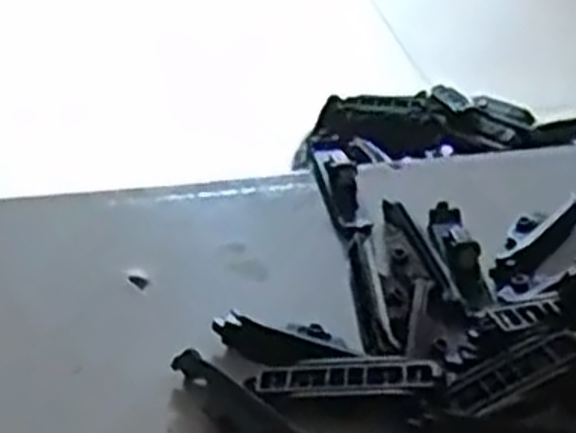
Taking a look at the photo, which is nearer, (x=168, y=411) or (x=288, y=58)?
(x=168, y=411)

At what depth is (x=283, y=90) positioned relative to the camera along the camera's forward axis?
204.2 cm

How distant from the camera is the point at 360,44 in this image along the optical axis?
2.107 metres

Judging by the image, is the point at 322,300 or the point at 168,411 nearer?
the point at 168,411

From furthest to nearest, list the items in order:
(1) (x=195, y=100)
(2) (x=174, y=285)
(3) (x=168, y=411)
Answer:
(1) (x=195, y=100) → (2) (x=174, y=285) → (3) (x=168, y=411)

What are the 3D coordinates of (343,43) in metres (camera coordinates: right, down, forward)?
(0.115, -0.361, 2.118)

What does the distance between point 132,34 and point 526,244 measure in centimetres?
162.3

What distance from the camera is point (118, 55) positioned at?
198.5 centimetres

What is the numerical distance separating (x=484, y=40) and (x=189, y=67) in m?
0.640

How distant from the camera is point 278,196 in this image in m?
0.529

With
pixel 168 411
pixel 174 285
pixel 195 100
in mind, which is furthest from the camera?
pixel 195 100

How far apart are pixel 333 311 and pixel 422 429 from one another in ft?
0.300

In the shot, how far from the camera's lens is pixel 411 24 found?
6.941 ft

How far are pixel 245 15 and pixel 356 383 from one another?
1.782 metres

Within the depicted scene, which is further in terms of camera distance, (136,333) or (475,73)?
(475,73)

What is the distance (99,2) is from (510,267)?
166.0 centimetres

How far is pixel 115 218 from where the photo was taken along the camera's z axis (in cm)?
49.7

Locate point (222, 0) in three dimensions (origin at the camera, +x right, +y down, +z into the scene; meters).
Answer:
(-0.138, -0.454, 2.117)

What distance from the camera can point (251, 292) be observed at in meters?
0.479

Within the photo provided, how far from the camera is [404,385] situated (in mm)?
407

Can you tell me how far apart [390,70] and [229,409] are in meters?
1.746

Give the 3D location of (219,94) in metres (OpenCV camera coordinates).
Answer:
(-0.139, -0.247, 2.033)

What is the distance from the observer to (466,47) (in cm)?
216.3
